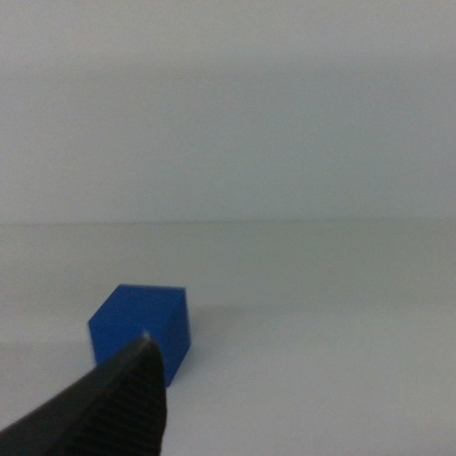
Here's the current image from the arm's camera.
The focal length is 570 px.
After a 40 cm push forward along its pointing axis, is the end effector still shy of the blue cube?
[A] Yes [B] No
-> B
Sideways distance, fingertips to the blue cube?
[A] 12.4 cm left [B] 12.4 cm right
-> A
